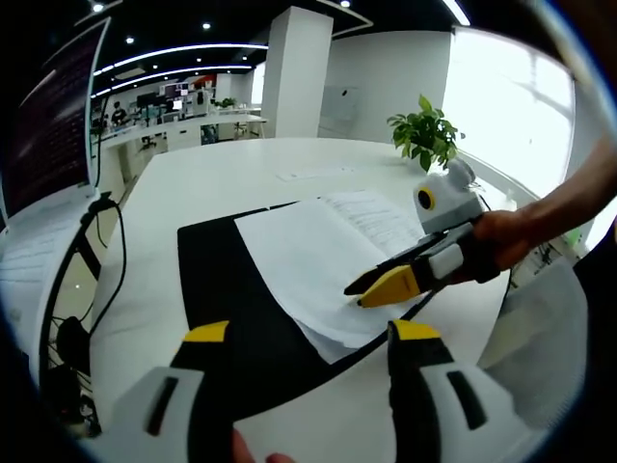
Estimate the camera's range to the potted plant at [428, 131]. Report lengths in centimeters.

75.0cm.

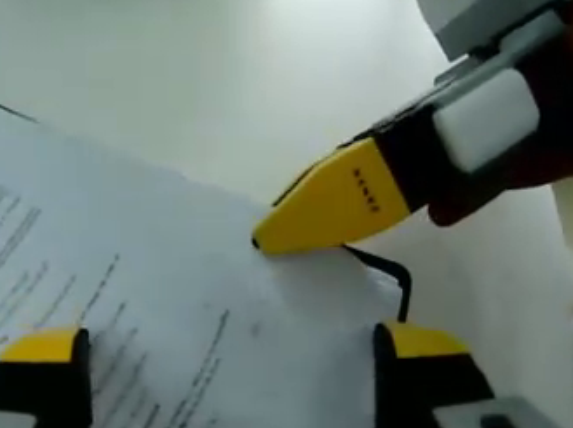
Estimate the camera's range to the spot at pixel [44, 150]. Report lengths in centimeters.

17.6cm.

